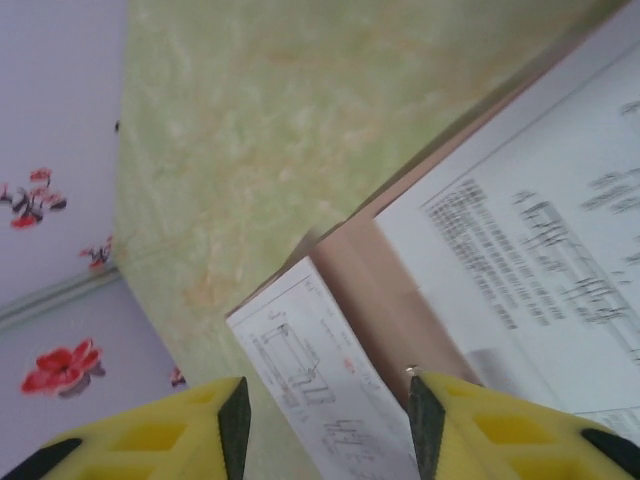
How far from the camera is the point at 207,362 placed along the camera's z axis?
0.521 metres

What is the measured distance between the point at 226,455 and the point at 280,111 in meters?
0.182

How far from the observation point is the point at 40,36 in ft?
0.900

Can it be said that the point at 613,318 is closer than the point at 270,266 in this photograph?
Yes

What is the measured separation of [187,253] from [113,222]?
23.9cm

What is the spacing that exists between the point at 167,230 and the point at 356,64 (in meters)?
0.320

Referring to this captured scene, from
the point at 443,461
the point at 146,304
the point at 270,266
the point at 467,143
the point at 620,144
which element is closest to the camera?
the point at 443,461

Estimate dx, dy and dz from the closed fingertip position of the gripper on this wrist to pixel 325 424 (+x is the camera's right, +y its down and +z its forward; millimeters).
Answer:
(1, 122, 241)

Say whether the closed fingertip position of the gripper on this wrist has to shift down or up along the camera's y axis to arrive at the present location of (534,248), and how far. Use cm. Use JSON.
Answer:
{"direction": "up", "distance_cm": 3.4}

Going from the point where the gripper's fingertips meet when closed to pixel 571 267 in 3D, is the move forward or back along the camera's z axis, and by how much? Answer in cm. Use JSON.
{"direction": "forward", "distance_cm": 4.4}

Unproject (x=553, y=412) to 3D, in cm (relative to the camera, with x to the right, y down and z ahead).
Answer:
(4.1, 3.1, 6.9)

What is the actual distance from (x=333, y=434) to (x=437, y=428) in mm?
294

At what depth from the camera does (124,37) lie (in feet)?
1.021

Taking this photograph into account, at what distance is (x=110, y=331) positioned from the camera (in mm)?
693

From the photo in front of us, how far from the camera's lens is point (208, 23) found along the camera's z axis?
0.229 meters

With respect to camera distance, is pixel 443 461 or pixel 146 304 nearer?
pixel 443 461

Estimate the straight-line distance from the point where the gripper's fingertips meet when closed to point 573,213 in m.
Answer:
0.101

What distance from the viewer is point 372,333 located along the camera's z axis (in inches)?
9.26

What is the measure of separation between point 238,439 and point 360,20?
0.156 metres

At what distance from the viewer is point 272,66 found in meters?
0.205

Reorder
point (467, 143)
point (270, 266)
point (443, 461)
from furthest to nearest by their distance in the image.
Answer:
point (270, 266) → point (467, 143) → point (443, 461)

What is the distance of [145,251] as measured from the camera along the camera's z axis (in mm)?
515

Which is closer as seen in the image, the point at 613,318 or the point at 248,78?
the point at 613,318

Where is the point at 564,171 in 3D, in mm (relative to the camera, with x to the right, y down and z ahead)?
(79, -23, 127)

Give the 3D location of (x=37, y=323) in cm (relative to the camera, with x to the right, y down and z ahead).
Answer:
(-47.9, 13.9, 64.6)

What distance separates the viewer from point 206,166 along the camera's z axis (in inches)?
11.90
